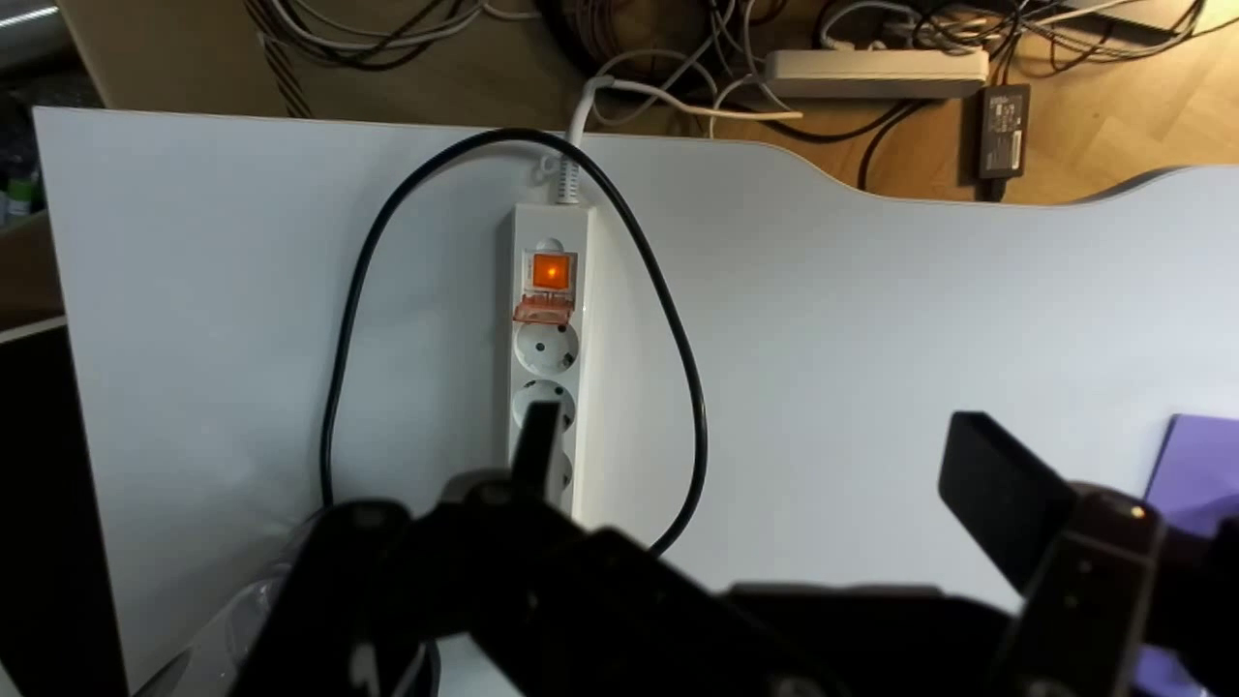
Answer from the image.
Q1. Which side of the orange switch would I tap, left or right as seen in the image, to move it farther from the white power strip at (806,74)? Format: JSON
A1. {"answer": "right"}

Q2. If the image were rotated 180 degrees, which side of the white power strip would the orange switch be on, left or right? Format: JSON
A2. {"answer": "right"}

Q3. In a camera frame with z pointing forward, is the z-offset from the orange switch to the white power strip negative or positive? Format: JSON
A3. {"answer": "positive"}

